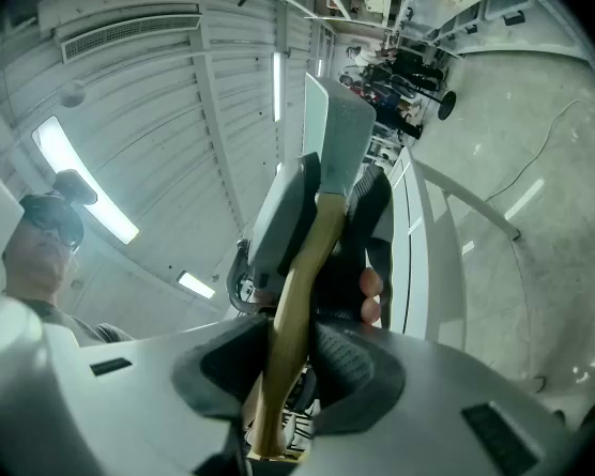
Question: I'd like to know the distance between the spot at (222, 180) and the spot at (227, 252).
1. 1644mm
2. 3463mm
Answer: 1

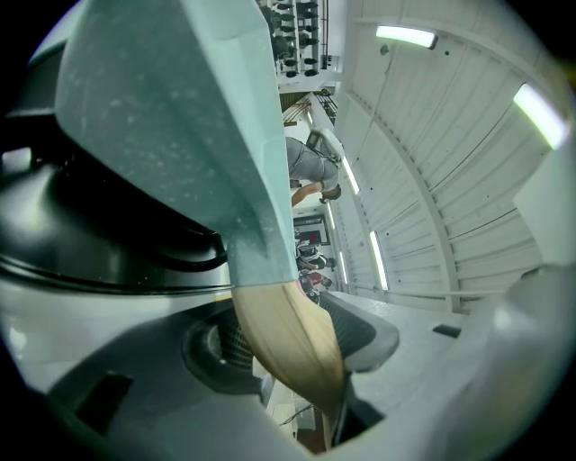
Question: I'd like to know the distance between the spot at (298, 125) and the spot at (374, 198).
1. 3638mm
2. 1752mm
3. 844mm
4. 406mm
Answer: 1

